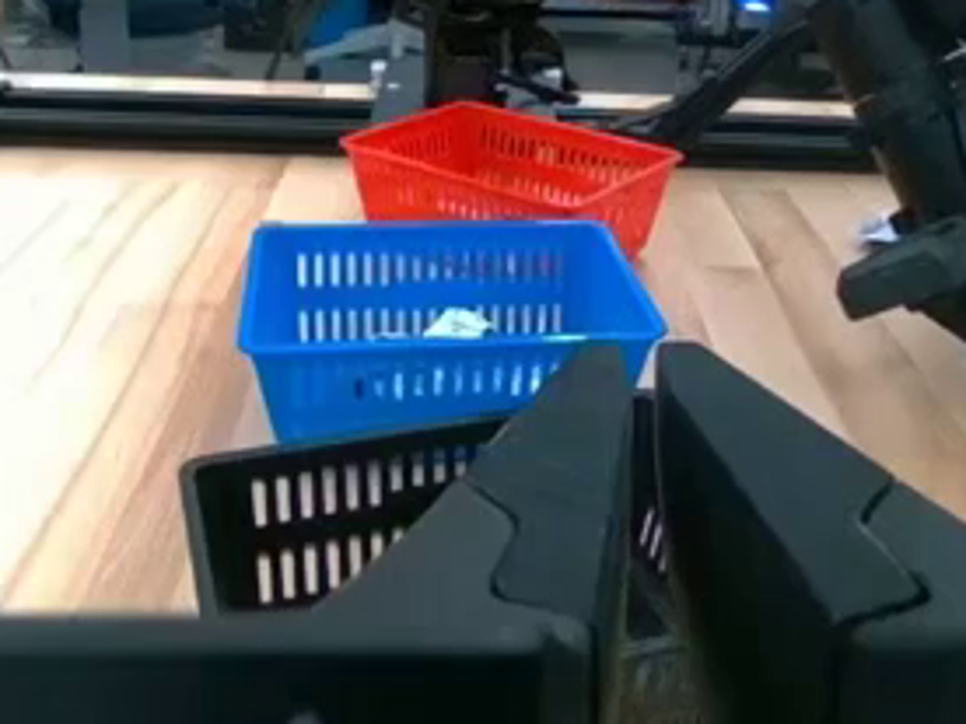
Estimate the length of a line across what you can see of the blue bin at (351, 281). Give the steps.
Real size ≈ 15.6 cm
Opposite edges: (239, 333), (662, 325)
Apparent size = √((662 - 239)² + (333 - 325)²) = 423 px
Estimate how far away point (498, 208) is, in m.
0.565
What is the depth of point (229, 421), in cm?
44.8
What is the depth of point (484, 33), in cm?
74.4
